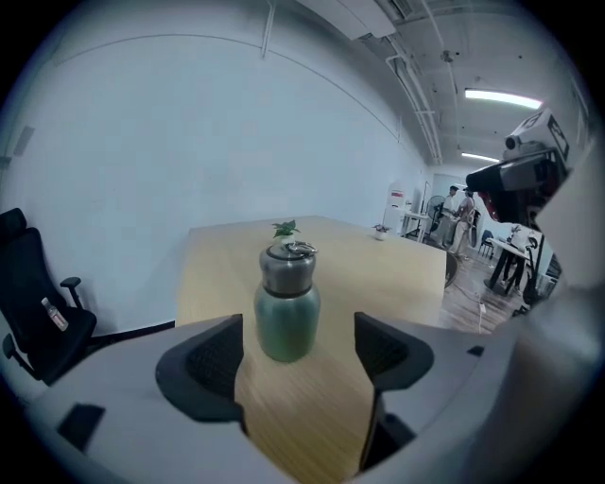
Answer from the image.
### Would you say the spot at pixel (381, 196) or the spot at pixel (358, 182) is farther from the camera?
The spot at pixel (381, 196)

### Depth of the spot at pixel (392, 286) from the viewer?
34.7cm

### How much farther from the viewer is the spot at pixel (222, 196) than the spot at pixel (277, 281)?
75.3cm

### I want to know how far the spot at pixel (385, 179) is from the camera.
218.2cm

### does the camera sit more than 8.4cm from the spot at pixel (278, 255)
Yes

